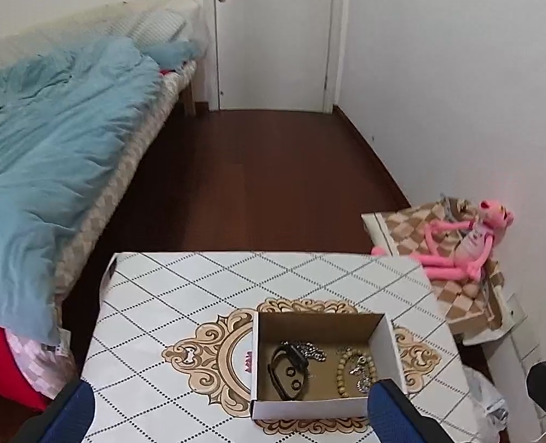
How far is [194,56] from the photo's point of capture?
6.079ft

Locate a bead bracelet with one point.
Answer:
[346, 374]

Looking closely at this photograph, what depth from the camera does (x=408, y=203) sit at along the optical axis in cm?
146.8

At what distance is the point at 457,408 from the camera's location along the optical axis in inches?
14.75

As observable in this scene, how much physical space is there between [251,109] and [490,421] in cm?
239.3

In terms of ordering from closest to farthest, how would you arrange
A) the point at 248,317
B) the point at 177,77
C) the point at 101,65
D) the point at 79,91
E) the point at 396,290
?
the point at 248,317 < the point at 396,290 < the point at 79,91 < the point at 101,65 < the point at 177,77

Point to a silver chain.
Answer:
(308, 350)

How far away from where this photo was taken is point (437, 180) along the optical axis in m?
1.21

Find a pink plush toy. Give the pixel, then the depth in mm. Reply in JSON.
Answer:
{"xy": [466, 247], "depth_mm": 871}

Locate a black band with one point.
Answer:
(288, 374)

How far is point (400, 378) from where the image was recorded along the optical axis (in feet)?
1.12

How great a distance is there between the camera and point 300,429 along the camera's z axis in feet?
1.15

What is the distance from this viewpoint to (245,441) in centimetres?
33.2

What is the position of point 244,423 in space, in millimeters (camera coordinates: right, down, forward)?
(-30, 244, 349)

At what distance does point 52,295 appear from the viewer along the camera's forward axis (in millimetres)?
431

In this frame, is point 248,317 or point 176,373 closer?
point 176,373

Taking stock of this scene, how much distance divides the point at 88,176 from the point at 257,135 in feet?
5.03

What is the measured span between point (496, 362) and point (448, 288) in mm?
286

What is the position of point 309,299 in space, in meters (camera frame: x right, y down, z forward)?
(0.060, 0.121, 0.516)

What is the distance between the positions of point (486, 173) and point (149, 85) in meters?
1.19

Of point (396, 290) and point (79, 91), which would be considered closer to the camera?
point (396, 290)
